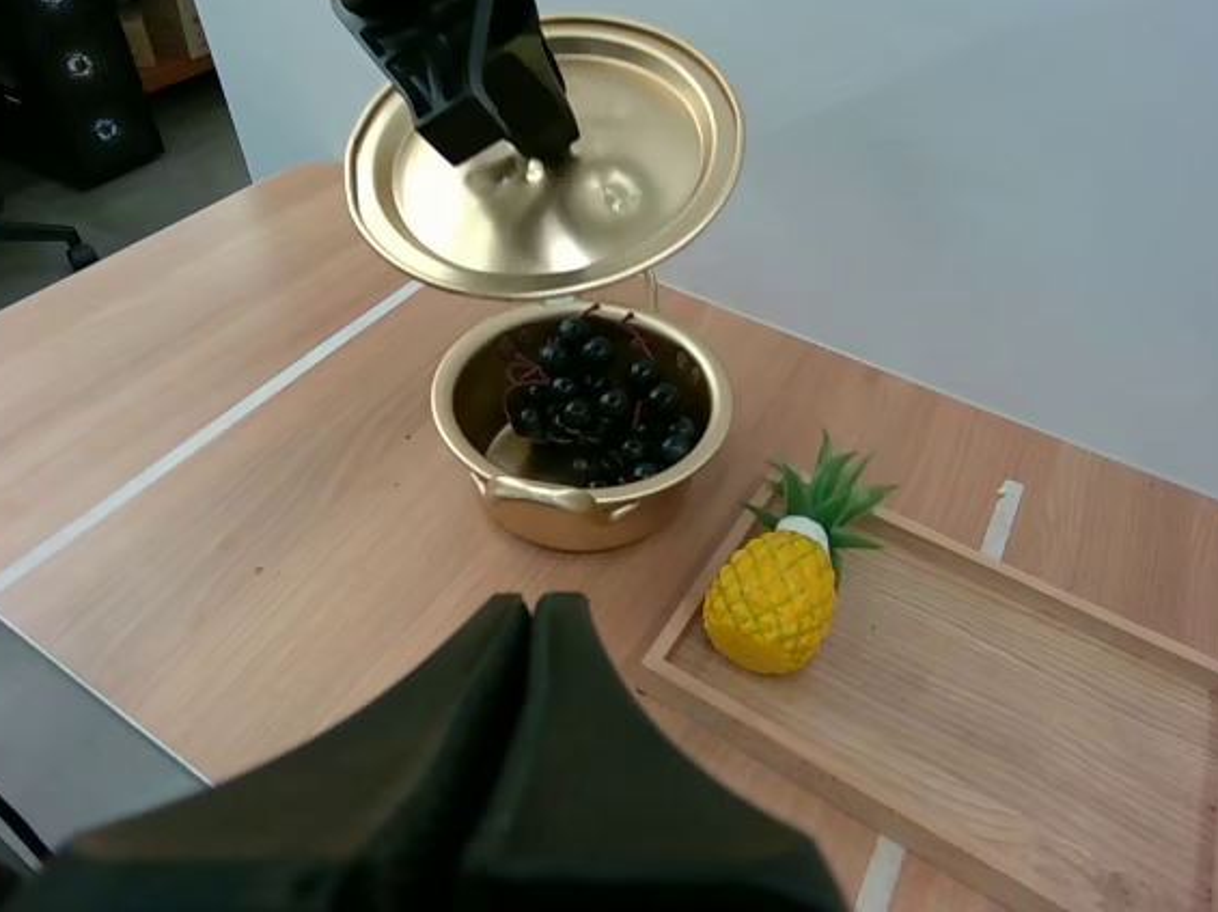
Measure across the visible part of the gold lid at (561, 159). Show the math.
Physical size ≈ 17.2 cm
Edge pixels: (369, 242), (729, 87)
Size in the image = sqrt((729 - 369)^2 + (242 - 87)^2) = 392 px
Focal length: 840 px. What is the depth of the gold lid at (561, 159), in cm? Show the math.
Depth = focal length * physical size / size in the image = 840 * 17.2 / 392 = 36.9 cm
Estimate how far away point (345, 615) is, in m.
0.434
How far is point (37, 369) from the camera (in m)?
0.556
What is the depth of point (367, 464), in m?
0.512
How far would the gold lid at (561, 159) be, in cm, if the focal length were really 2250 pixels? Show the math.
Depth = focal length * physical size / size in the image = 2250 * 17.2 / 392 = 98.7 cm
